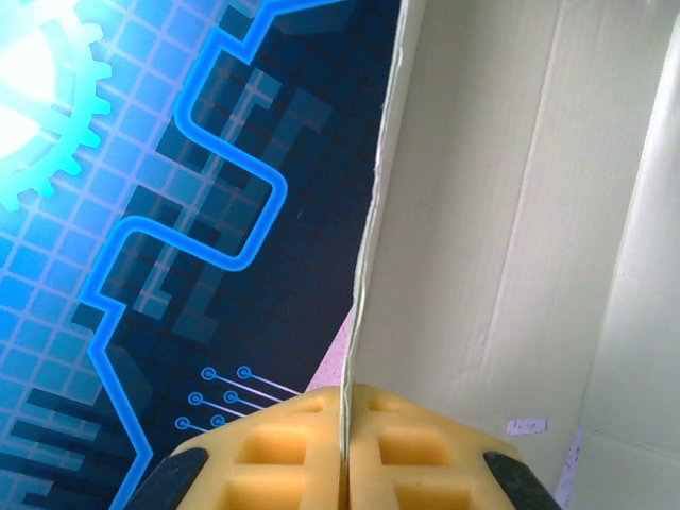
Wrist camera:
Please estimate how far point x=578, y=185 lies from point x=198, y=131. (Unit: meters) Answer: roughly 0.412 m
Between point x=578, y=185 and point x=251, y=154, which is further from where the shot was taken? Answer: Point x=251, y=154, by depth.
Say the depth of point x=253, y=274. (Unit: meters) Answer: About 0.502 m.
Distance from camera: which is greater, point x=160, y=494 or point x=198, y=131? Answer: Point x=198, y=131 is further away.
